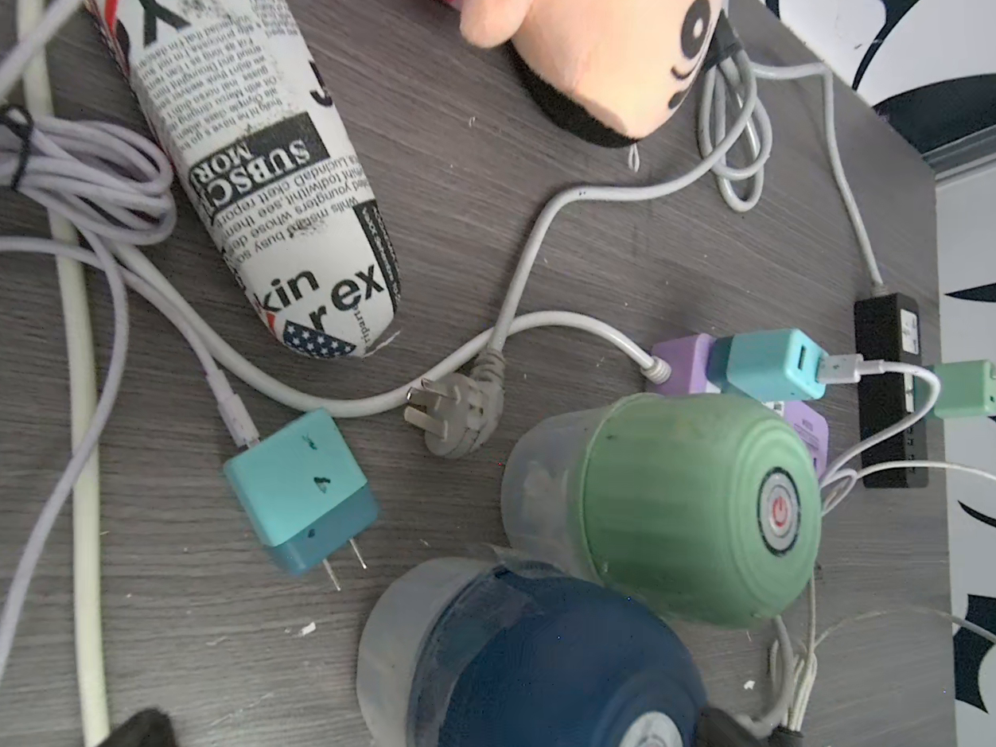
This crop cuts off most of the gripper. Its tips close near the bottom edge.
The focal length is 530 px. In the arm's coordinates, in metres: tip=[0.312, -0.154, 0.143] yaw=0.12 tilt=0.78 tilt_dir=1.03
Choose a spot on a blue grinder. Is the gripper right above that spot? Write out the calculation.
Blue grinder: at (550, 742)
Where the gripper would land: (249, 621)
Gap right in the picture ≈ 0.048 m
Gap up in the picture ≈ -0.015 m
Picture right, in the arm's axes = (cos(yaw), sin(yaw)) = (cos(0.12), sin(0.12)) = (0.993, 0.120)
Picture up, in the arm's axes = (-sin(yaw), cos(yaw)) = (-0.120, 0.993)
Move = gap right × picture right + gap up × picture up = 0.048 × (0.993, 0.120) + (-0.015) × (-0.120, 0.993) = (0.049, -0.009) m
Goal = tip + move = (0.312, -0.154) + (0.049, -0.009) = (0.361, -0.163) m
Length of the move = √(0.049² + (-0.009)²) = 0.050 m
Lined up (within 0.02 m)? 0.050 ≥ 0.02, so no
